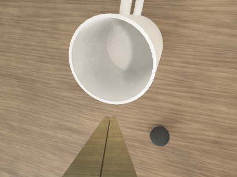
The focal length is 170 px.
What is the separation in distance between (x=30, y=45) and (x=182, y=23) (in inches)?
10.32

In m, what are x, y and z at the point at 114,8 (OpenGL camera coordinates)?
(-0.006, 0.115, -0.243)

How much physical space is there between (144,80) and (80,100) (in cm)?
16.7

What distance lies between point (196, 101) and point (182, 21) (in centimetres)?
12.1

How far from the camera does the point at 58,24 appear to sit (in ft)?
0.909

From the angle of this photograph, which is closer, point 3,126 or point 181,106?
point 181,106

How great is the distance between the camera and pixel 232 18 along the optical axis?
20.7 centimetres

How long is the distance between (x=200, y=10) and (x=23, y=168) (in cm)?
55.9

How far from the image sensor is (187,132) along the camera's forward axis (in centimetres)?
28.5

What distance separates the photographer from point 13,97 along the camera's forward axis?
0.375 meters

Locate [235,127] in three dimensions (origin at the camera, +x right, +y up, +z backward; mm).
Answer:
(181, -62, -259)

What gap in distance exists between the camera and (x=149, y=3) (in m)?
0.227

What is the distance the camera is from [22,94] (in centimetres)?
36.4

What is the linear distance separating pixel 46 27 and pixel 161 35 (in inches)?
7.54

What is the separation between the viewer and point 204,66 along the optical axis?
0.779ft

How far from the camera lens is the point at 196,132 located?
0.280 meters

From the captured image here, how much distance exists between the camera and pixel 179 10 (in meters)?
0.220

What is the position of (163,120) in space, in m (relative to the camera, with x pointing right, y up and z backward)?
(0.077, -0.056, -0.290)

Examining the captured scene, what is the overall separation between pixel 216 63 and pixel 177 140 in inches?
5.79
